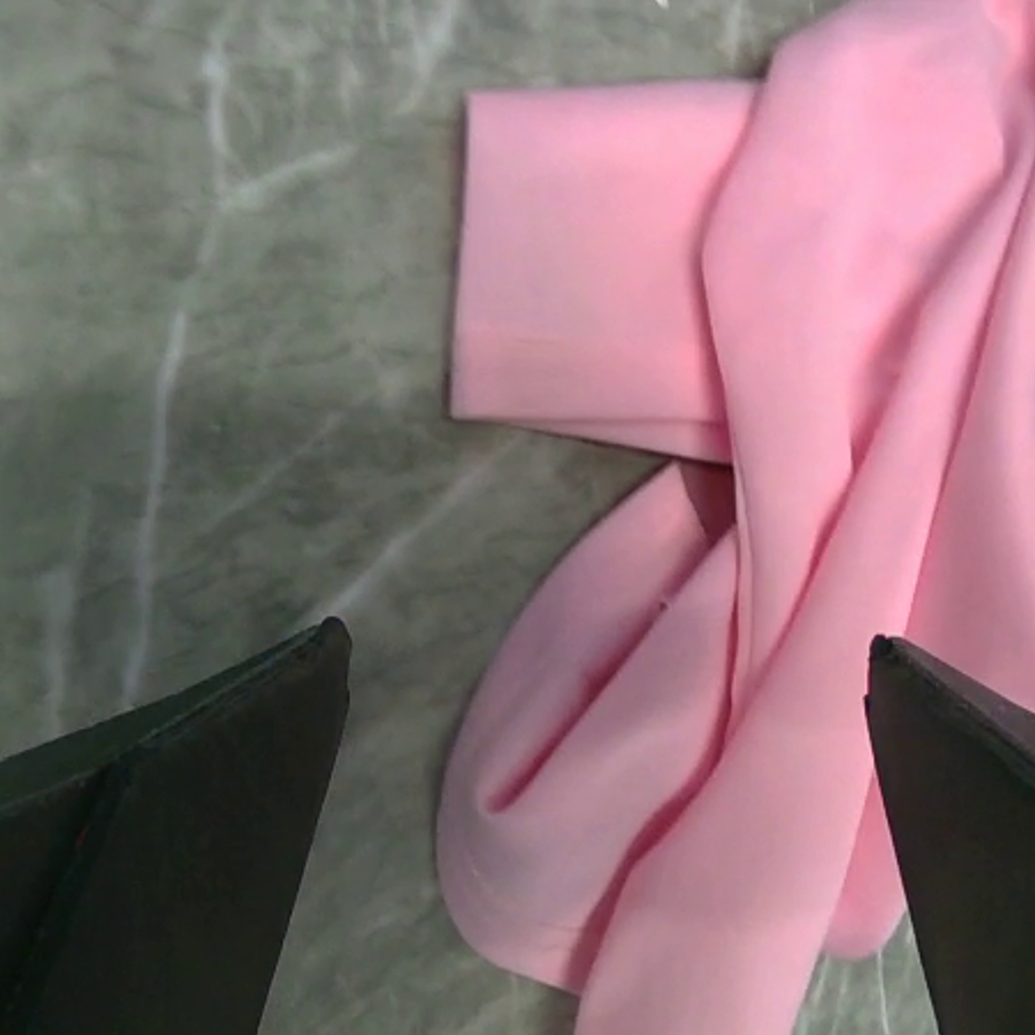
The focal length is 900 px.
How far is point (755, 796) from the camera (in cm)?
20.0
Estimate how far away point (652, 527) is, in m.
0.223
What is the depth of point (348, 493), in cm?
18.4
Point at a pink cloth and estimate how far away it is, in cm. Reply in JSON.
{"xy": [810, 279], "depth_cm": 20.8}
